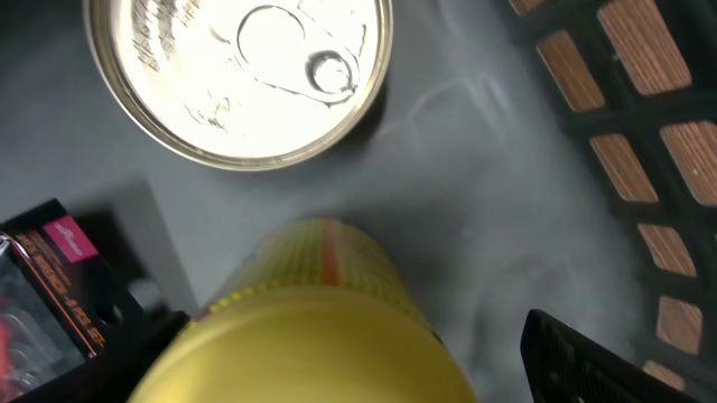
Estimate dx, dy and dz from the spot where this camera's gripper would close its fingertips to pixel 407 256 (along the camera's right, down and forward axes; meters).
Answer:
(0.019, -0.013, 0.041)

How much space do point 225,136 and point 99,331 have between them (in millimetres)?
85

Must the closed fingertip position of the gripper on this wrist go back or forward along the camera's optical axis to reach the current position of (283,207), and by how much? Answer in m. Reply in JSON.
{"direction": "forward", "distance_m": 0.036}

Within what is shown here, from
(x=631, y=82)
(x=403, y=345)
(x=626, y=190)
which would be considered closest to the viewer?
(x=403, y=345)

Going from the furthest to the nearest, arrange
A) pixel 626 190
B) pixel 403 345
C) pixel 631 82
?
pixel 626 190, pixel 631 82, pixel 403 345

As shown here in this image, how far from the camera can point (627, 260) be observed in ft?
0.43

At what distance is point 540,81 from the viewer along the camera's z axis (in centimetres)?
12.0

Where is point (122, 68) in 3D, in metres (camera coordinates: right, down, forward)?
(-0.061, -0.034, 0.093)

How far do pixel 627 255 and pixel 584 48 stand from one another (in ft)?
0.26

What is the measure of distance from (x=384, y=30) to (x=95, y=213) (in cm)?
11.4

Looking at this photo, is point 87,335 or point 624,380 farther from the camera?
point 87,335

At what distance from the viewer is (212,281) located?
0.13 metres

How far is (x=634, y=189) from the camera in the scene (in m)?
0.11

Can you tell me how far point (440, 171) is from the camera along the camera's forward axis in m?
0.13

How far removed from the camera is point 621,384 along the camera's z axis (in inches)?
2.36

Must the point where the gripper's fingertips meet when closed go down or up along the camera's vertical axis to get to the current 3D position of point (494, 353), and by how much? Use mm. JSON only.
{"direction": "down", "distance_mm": 26}

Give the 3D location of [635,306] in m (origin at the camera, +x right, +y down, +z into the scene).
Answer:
(0.104, 0.039, 0.135)

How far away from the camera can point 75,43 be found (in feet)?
0.38

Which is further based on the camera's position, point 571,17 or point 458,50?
point 458,50

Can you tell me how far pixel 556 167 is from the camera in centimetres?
13.2

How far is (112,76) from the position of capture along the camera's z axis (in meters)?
0.09

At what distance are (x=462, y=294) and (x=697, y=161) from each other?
8.1cm

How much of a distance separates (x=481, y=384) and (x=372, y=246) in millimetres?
74

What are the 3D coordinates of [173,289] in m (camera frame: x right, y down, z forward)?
(-0.068, 0.032, 0.132)

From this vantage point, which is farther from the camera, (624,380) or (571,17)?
(571,17)

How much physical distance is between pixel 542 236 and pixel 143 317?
0.15 meters

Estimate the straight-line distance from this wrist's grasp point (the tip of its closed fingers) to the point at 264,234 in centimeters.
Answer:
5.4
